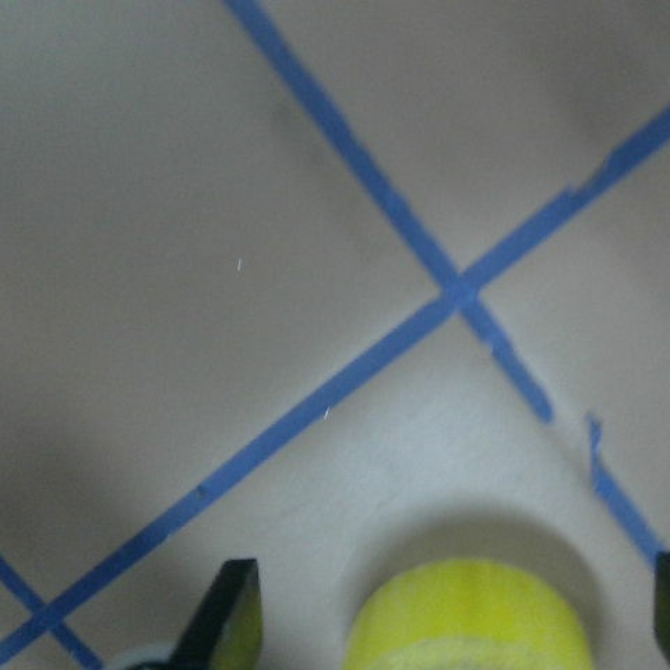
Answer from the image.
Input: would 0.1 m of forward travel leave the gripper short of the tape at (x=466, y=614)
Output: no
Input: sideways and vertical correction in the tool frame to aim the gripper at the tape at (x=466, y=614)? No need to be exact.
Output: right: 1 cm; down: 5 cm
